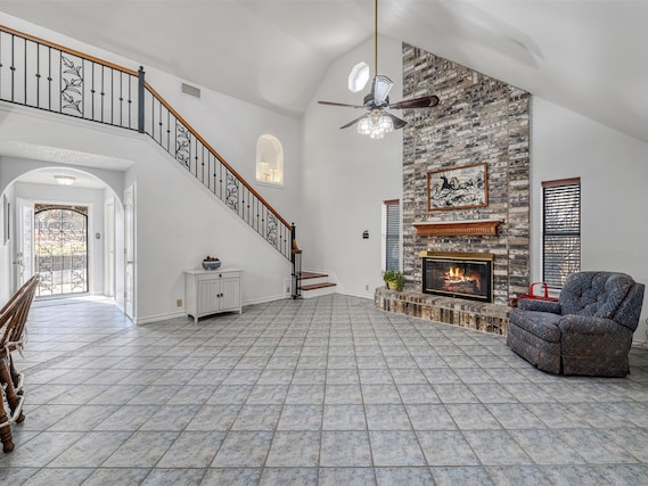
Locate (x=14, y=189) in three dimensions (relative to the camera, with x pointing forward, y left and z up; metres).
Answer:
(6.54, 6.19, 1.07)

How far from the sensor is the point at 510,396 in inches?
104

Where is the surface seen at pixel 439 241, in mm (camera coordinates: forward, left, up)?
(5735, -2154, 21)

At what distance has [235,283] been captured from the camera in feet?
18.6

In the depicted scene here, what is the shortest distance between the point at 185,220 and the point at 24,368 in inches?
110

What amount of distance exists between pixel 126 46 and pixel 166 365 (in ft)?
19.6

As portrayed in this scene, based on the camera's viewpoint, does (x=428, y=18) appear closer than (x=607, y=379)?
No

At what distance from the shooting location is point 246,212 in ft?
25.4

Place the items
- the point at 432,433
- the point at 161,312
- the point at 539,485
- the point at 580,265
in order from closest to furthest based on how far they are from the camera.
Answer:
the point at 539,485 < the point at 432,433 < the point at 580,265 < the point at 161,312

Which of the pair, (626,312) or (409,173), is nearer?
(626,312)

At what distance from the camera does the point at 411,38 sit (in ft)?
18.5

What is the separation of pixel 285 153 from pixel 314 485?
26.0ft

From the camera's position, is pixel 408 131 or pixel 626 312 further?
pixel 408 131

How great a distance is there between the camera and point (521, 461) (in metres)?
1.87

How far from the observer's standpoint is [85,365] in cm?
343

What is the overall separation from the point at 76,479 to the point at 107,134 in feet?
14.3

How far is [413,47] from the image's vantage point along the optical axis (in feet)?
20.3

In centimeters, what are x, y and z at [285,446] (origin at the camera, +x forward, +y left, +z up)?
(206, 25, -134)

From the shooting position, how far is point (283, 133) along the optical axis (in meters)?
8.56

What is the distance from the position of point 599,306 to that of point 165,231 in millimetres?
5971

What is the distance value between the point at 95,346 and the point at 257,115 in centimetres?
620

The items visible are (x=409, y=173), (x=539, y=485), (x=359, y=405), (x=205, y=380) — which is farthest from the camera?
(x=409, y=173)

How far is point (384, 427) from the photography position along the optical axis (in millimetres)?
2246
